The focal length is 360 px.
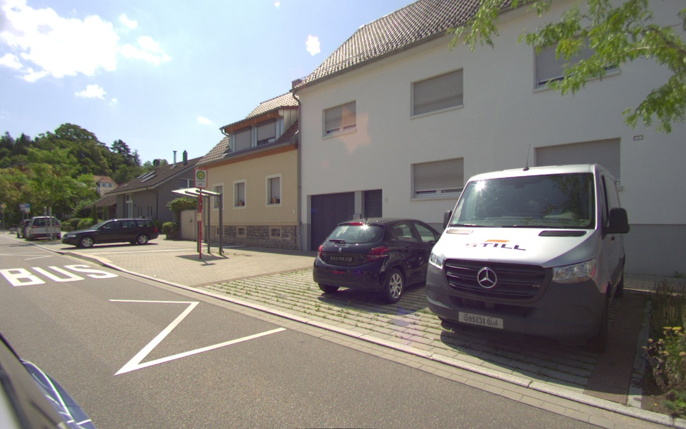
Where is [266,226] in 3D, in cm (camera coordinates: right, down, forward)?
(-369, 67, 1847)

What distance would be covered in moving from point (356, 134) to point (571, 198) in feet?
32.6

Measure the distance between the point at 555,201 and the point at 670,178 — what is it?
5.00 m

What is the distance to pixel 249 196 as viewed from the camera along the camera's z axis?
63.4ft

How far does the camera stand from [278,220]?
17.9 metres

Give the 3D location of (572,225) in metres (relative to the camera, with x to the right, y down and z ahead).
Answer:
(2.51, 0.13, 3.80)

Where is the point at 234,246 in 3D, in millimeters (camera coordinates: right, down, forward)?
(-4378, 1378, 15077)

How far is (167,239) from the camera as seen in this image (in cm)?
1899

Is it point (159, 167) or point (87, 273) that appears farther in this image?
point (159, 167)

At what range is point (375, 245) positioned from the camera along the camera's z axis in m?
6.10

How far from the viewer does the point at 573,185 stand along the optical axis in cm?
529

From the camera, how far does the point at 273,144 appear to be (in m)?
17.7

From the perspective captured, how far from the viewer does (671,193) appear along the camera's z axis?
825 cm

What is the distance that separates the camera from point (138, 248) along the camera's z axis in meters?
13.5

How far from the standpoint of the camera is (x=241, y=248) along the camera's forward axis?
14.0 meters

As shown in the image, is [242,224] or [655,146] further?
[242,224]

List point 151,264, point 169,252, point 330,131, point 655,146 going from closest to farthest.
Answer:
1. point 655,146
2. point 151,264
3. point 169,252
4. point 330,131

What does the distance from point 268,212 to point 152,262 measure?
800 cm

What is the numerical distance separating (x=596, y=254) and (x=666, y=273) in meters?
2.73

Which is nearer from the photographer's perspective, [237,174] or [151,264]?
[151,264]

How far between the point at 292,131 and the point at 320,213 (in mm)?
3952

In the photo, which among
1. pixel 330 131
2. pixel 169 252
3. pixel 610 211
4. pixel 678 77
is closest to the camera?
pixel 610 211

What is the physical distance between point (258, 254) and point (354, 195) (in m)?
4.60
